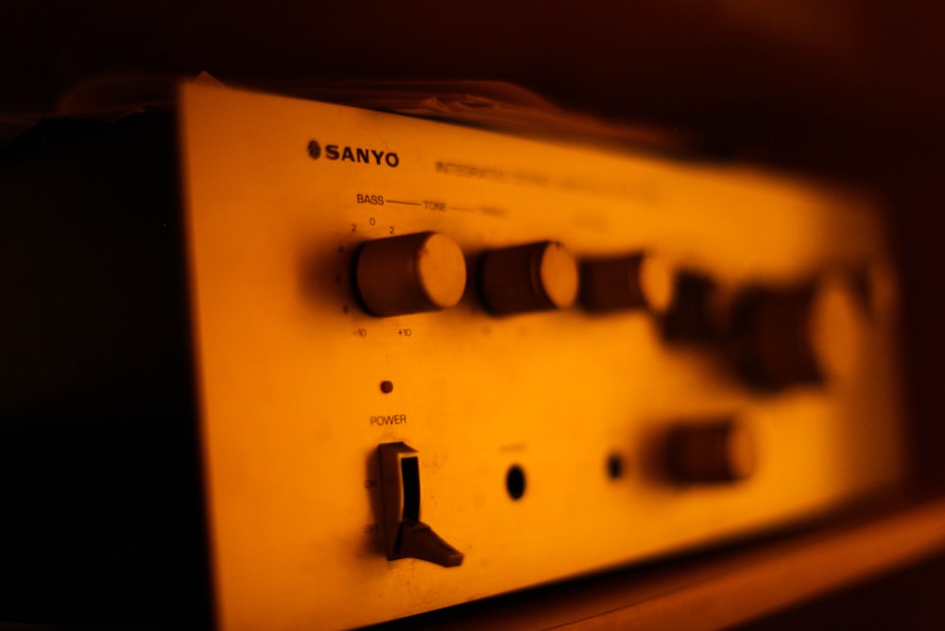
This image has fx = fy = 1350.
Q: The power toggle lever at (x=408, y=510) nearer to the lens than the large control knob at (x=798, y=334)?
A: yes
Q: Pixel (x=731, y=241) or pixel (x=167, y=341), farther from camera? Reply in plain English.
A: pixel (x=731, y=241)
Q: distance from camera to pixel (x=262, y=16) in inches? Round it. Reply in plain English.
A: Looks like 14 inches.
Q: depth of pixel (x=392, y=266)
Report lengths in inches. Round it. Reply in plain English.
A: Around 12 inches.
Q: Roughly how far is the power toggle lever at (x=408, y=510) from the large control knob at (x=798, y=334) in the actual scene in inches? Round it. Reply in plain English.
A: Approximately 6 inches.
